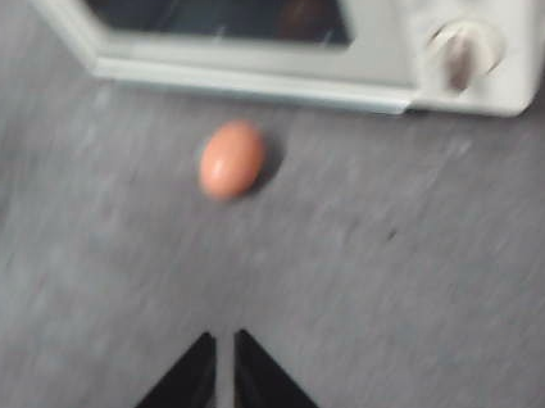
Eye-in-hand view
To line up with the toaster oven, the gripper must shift right.
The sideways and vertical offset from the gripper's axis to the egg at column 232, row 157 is 0.007 meters right and 0.039 meters down.
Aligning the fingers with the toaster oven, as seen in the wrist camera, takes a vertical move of 0.060 meters up.
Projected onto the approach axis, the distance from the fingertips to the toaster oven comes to 0.237 meters.
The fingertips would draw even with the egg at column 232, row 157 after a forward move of 0.284 meters.
